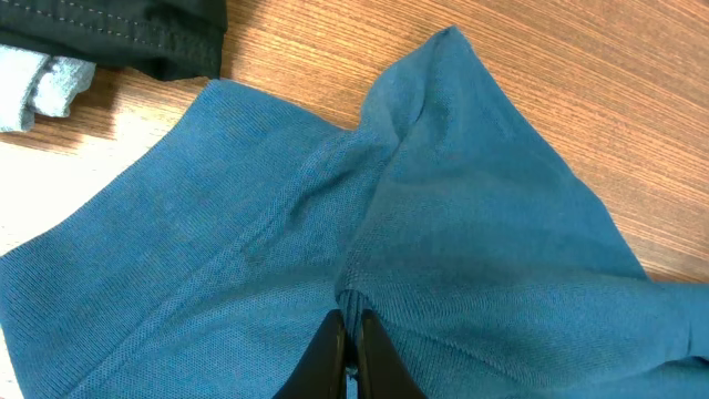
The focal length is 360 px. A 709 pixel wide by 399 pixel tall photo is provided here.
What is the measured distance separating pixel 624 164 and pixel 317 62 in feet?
0.745

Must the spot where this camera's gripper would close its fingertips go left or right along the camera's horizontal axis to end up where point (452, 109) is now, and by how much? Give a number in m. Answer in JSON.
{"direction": "right", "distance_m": 0.056}

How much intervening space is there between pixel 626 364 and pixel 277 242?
20.8 centimetres

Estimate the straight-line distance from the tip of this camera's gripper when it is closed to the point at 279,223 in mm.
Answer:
91

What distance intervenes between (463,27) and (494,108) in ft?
0.214

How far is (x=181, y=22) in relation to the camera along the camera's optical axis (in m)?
0.162

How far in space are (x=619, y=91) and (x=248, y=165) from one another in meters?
0.271

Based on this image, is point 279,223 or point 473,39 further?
point 473,39

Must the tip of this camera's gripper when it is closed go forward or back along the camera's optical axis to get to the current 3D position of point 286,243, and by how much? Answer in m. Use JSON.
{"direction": "forward", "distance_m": 0.083}

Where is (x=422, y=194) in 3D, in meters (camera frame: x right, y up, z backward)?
(0.036, 0.003, -0.189)

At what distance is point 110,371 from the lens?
152mm

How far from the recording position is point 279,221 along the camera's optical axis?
0.576ft

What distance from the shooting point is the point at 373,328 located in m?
0.080

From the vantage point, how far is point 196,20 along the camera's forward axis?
0.546 feet

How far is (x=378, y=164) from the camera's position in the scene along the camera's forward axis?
0.631 ft

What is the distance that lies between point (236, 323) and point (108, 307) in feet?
0.184

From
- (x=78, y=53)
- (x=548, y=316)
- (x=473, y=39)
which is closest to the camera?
(x=78, y=53)

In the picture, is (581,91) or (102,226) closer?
(102,226)

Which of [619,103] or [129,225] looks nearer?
[129,225]

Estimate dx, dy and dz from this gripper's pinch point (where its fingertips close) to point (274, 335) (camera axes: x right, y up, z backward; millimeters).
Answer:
(-37, -29, -72)

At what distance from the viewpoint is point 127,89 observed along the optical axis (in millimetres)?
181

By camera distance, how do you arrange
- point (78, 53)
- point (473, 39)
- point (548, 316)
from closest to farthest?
point (78, 53) → point (548, 316) → point (473, 39)

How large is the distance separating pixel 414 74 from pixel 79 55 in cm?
16.2

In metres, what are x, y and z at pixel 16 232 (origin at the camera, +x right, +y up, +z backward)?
(-0.154, -0.014, -0.162)

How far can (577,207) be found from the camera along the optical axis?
0.224 metres

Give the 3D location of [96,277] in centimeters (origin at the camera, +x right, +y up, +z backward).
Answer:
(-11.6, -3.5, -16.1)

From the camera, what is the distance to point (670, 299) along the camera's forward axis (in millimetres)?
222
